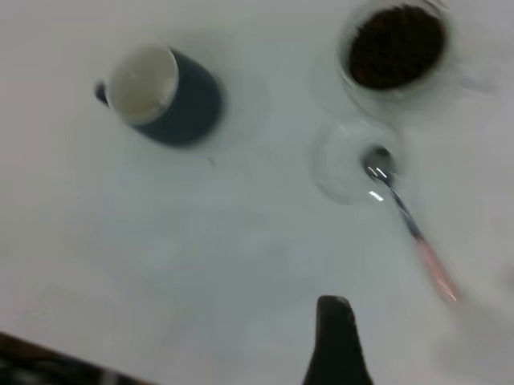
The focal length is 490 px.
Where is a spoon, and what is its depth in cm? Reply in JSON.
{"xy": [379, 166], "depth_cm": 44.4}
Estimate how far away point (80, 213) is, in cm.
56.4
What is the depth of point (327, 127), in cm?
46.7
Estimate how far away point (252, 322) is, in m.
0.470
